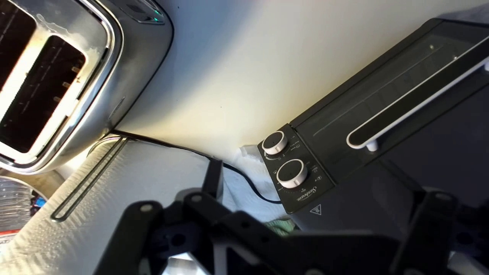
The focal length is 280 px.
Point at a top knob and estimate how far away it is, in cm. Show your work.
Position in the image: (274, 143)
Edge pixels: (266, 152), (284, 134)
Size in pixels = √((284 - 266)² + (152 - 134)²) = 25 px
Physical size ≈ 4.1 cm
Distance from the camera = focal length × physical size / size in pixels = 280 × 4.1 / 25 = 45.9 cm
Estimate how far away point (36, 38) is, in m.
0.265
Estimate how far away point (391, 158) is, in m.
0.328
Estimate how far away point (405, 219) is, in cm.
13.0
